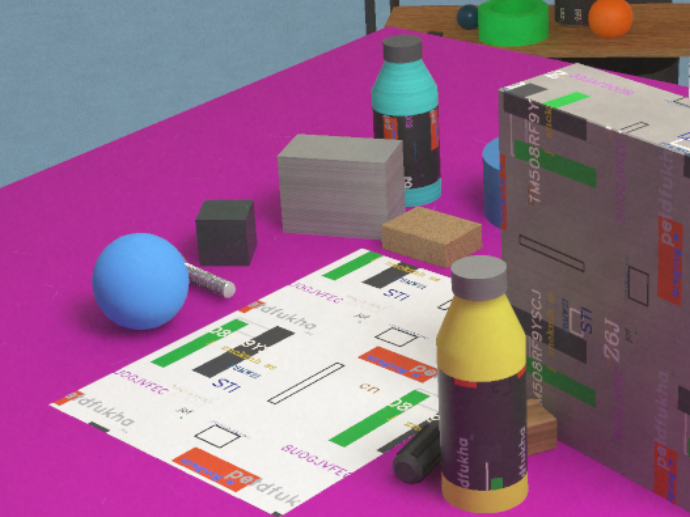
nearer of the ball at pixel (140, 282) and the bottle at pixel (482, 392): The bottle.
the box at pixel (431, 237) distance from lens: 4.3 feet.
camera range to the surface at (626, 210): 3.2 feet.
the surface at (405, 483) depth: 3.4 feet.
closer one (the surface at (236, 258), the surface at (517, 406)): The surface at (517, 406).
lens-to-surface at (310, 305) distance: 4.1 feet.
